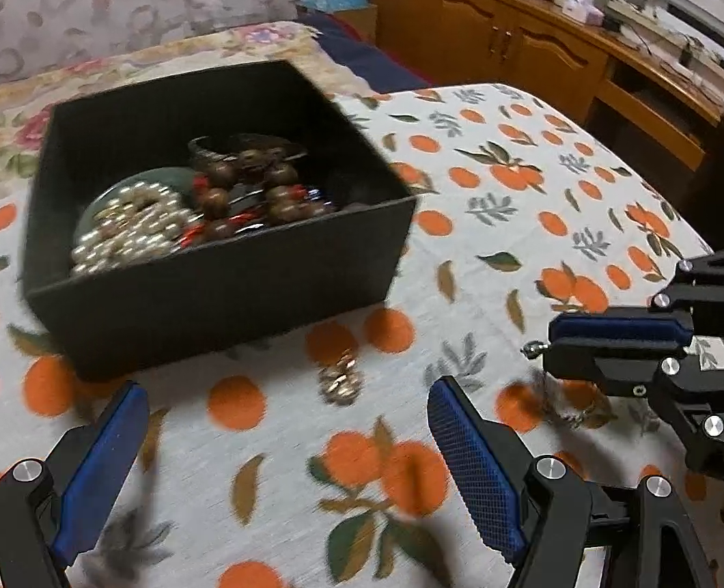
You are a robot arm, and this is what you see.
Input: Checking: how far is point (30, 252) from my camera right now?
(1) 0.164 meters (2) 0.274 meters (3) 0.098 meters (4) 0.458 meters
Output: 3
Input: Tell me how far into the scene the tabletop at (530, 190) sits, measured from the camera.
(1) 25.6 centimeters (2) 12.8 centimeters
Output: 1
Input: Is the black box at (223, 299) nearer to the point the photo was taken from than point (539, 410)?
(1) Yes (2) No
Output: 1
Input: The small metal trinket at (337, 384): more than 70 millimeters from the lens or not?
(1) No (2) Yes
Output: 2
